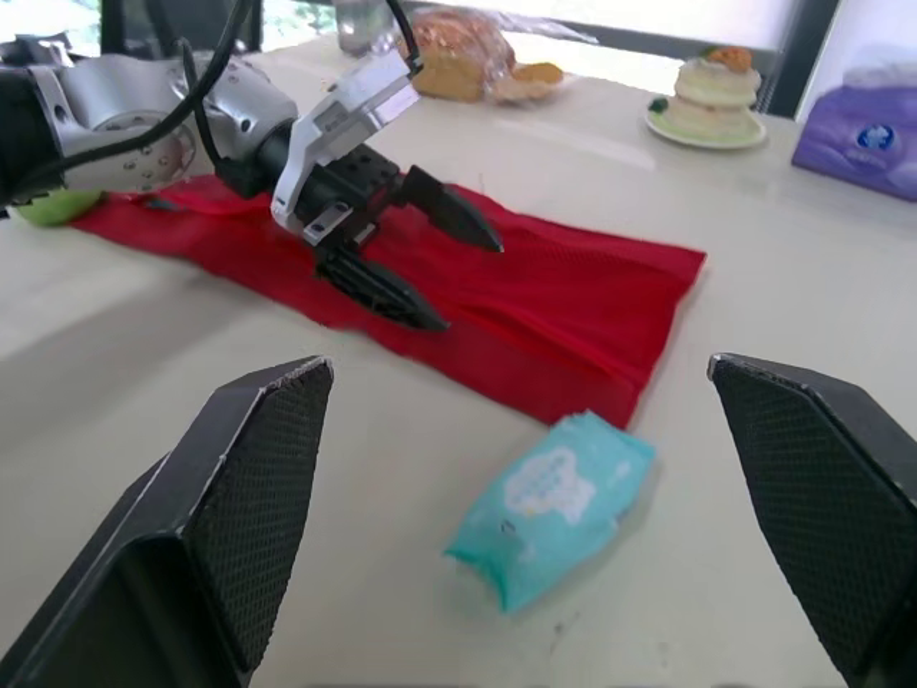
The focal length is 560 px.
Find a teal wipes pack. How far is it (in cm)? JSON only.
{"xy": [549, 515], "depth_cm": 22.7}
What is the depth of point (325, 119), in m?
0.277
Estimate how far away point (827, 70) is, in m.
0.705
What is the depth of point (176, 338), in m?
0.331
